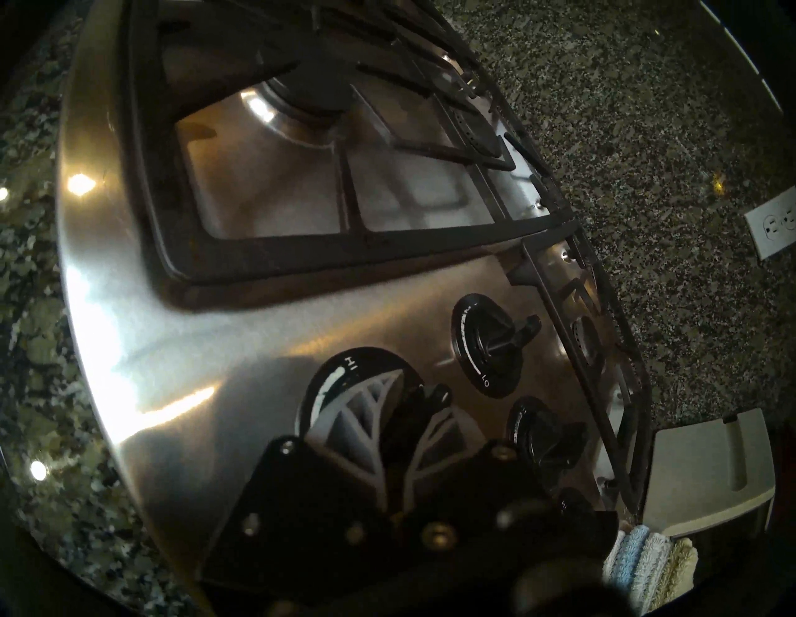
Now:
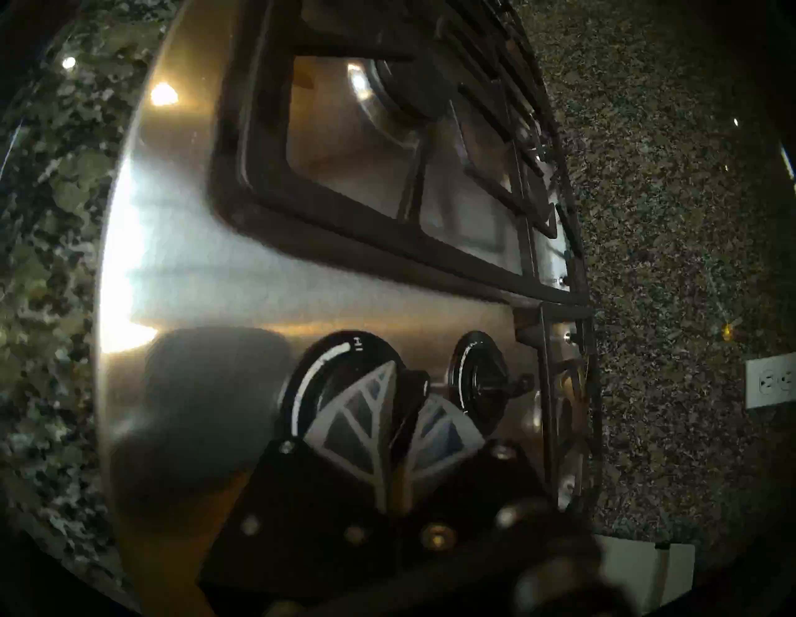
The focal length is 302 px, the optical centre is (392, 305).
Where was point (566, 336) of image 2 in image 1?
[564, 256]
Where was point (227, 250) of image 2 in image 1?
[192, 333]
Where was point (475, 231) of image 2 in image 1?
[431, 196]
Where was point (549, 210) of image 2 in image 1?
[499, 143]
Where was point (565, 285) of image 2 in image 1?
[543, 208]
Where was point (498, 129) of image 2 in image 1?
[414, 88]
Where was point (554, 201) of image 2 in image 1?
[501, 131]
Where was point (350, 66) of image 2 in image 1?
[243, 94]
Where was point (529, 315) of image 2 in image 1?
[515, 256]
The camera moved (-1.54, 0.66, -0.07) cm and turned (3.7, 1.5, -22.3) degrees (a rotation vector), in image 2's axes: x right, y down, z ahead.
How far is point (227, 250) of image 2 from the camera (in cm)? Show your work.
Match in image 1: (192, 333)
Lens distortion: too large to triangulate
Estimated depth ≈ 9.4 cm
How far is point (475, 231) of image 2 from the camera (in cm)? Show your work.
Match in image 1: (431, 196)
Lens distortion: small
Without the rotation = (431, 196) rotated by (-3.7, -1.5, 22.3) degrees = (456, 238)
Parallax in x = 456 - 475 = -19 px
Pixels from centre = 456 - 392 = 64 px
Depth = (focal length * move right - pixels from centre * move ahead) / parallax = (302 * (-1.54) - 64 * (-0.07)) / (-19) = (-465.08 - (-4.48)) / (-19) = -460.6 / (-19) = 24.2 cm
